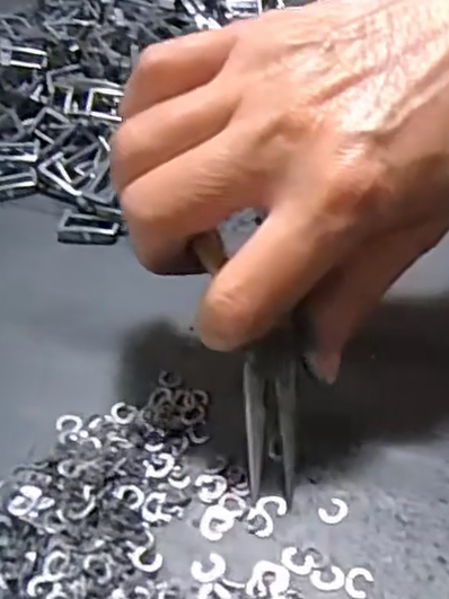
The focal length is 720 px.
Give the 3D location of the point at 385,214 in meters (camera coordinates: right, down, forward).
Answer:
(0.042, -0.022, 0.189)

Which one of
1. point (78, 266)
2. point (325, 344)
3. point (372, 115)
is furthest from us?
point (78, 266)

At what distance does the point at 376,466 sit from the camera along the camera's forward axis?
222mm

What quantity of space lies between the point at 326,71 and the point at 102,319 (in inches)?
4.97

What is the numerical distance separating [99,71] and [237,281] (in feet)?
0.704

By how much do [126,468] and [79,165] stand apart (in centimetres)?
16.9

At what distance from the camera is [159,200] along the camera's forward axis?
0.192m

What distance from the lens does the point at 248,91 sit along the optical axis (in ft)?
0.641

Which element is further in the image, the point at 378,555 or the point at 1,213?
the point at 1,213

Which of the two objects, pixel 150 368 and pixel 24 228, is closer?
pixel 150 368

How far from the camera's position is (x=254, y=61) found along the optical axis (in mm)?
199

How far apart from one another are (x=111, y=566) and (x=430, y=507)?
0.091 meters

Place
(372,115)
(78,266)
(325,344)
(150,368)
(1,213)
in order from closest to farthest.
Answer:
(372,115) → (325,344) → (150,368) → (78,266) → (1,213)

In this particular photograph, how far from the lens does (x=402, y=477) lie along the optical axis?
0.219 m

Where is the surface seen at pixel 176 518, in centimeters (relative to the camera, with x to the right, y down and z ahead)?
(-1.3, 6.2, 21.1)

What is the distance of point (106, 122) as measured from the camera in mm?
340

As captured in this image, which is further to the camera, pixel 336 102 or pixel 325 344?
pixel 325 344

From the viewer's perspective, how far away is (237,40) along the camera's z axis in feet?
0.668

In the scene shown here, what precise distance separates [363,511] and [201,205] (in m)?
0.100

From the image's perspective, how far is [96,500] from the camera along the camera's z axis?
0.684 ft

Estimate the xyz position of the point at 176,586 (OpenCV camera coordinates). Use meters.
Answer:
(-0.012, 0.074, 0.195)

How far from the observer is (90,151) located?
33.8cm
